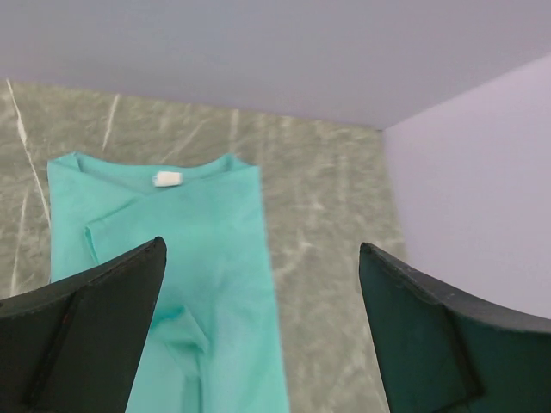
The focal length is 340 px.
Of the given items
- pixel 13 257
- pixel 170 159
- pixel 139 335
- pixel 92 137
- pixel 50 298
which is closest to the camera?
pixel 50 298

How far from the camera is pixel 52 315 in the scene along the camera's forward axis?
2.95 inches

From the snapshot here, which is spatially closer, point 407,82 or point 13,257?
point 13,257

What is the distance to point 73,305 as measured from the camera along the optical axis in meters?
0.083

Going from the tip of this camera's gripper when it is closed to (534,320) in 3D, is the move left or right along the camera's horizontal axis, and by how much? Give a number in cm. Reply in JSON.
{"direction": "right", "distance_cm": 5.8}

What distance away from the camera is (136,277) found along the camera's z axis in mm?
119

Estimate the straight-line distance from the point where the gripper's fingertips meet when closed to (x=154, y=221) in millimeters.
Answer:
234

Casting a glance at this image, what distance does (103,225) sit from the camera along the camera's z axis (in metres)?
0.319

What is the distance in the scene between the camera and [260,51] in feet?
1.121

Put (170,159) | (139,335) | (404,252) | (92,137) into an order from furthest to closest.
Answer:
(404,252) → (170,159) → (92,137) → (139,335)

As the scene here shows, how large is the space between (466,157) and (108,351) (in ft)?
2.001

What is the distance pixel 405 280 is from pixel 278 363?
35.4cm

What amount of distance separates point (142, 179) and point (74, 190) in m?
0.065

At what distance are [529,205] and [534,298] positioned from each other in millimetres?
142

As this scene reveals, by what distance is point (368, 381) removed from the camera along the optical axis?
0.497 metres

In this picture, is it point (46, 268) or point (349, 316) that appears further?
point (349, 316)

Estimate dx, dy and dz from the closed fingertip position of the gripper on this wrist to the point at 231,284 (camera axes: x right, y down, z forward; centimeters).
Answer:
(-4.4, 7.0, 24.2)

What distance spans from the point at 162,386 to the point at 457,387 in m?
0.321

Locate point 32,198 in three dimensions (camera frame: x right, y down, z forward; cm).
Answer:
(-21.0, -0.9, 29.0)

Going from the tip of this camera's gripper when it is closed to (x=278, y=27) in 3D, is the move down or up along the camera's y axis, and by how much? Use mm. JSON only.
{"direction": "up", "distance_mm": 186}

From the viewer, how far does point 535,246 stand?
1.635ft

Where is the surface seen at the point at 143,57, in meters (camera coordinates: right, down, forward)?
(-0.122, -0.142, 0.312)

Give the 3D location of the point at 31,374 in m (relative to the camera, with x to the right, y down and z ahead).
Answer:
(-0.050, 0.034, 0.069)

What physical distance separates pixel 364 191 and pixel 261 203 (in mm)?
230

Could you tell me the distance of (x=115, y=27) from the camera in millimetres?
269

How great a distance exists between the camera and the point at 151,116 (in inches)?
14.70

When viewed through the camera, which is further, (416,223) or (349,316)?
(416,223)
